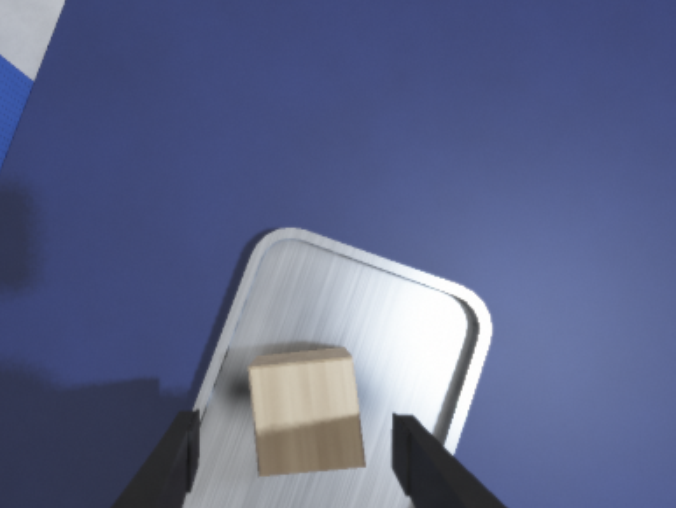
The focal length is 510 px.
Does the block near (305, 412) lie beyond 80 millimeters of the camera? True or false? Answer: true
Does the point at (394, 76) lie beyond 470 millimeters of the camera? True or false? Answer: false
Does the point at (28, 144) lie beyond 140 millimeters of the camera? True or false? Answer: true
Does the point at (613, 480) lie beyond 340 millimeters of the camera? True or false? Answer: false
Does the point at (550, 93) lie beyond 410 millimeters of the camera? True or false? Answer: false
Does the point at (91, 381) lie beyond 100 millimeters of the camera? True or false? Answer: true
the depth at the point at (345, 114)? Answer: I'd estimate 217 millimeters.
